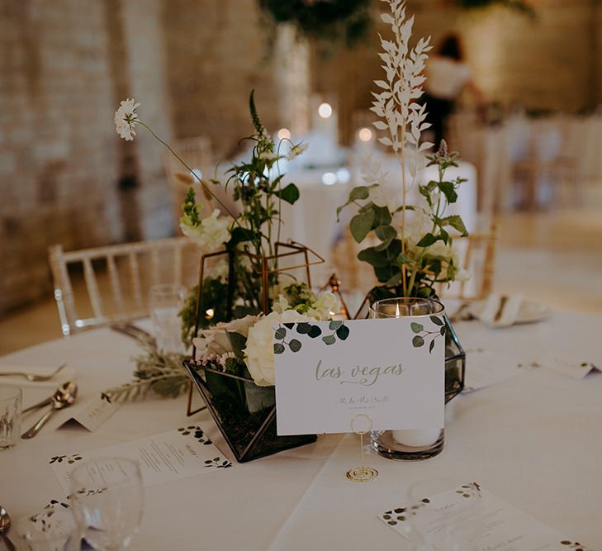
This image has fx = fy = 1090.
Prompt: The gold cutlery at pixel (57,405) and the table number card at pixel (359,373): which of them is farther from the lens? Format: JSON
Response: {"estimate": "gold cutlery"}

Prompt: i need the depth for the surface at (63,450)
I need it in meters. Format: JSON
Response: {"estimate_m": 1.40}

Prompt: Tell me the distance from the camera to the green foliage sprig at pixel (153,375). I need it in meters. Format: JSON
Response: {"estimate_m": 1.55}

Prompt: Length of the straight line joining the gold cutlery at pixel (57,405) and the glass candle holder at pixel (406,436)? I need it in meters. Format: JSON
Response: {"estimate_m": 0.51}

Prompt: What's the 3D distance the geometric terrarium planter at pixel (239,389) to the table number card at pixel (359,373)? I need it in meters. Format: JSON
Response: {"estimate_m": 0.17}

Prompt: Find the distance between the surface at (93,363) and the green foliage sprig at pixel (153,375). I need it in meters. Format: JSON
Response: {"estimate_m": 0.19}

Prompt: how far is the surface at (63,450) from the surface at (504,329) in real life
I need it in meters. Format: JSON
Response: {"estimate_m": 0.76}

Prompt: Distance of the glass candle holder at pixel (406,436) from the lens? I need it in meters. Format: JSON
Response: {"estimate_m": 1.34}

